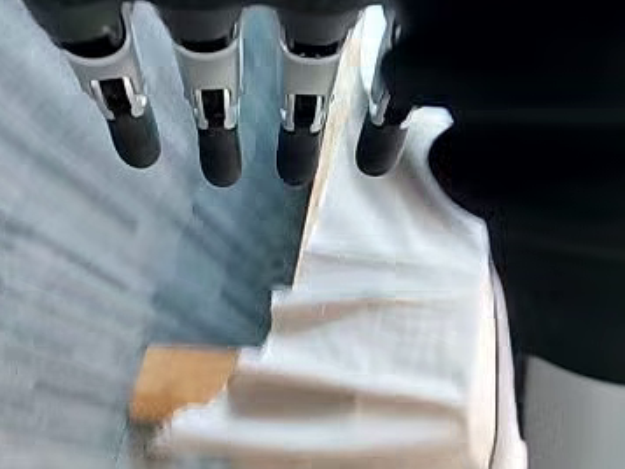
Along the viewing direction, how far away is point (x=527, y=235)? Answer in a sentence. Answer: The depth of point (x=527, y=235) is 7.9 centimeters.
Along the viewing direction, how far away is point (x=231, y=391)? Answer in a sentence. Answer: The depth of point (x=231, y=391) is 76.7 centimeters.
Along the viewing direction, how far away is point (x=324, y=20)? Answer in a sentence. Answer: The depth of point (x=324, y=20) is 12.6 centimeters.
